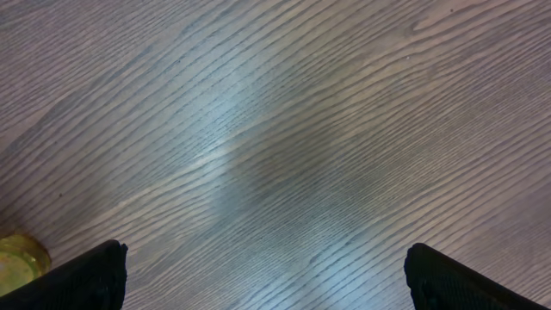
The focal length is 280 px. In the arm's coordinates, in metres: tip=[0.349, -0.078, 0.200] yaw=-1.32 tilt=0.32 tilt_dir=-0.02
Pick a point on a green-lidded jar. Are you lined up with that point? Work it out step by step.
Green-lidded jar: pixel (26, 262)
Going straight down, the gripper lands at: (257, 162)
Gap right in the picture ~ -0.219 m
Gap up in the picture ~ -0.089 m
Picture right, in the arm's axes = (cos(yaw), sin(yaw)) = (cos(-1.32), sin(-1.32)) = (0.248, -0.969)
Picture up, in the arm's axes = (-sin(yaw), cos(yaw)) = (0.969, 0.248)
Move = gap right * picture right + gap up * picture up = -0.219 * (0.248, -0.969) + (-0.089) * (0.969, 0.248) = (-0.141, 0.190) m
Target = tip + move = (0.349, -0.078) + (-0.141, 0.190) = (0.208, 0.112) m
Distance to move = sqrt((-0.141)**2 + 0.190**2) = 0.237 m
Lined up (within 0.02 m)? 0.237 >= 0.02, so no
